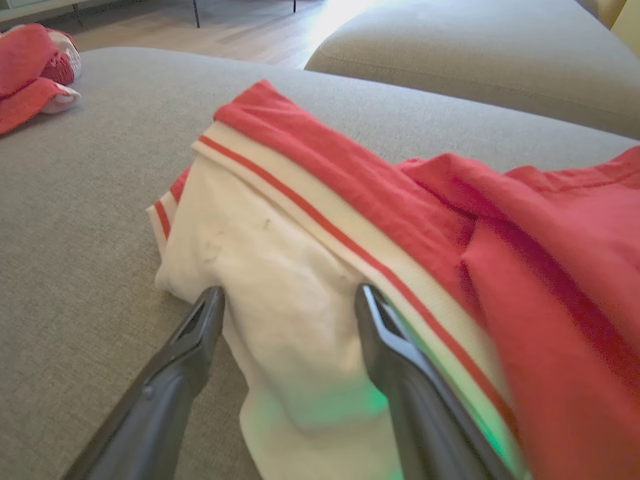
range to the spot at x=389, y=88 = 317 mm.
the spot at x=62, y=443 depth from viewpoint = 99 mm.
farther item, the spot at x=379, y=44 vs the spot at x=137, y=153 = The spot at x=379, y=44.
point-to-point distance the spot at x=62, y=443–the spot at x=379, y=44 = 606 mm.
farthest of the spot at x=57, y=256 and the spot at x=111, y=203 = The spot at x=111, y=203.
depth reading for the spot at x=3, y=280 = 132 mm.
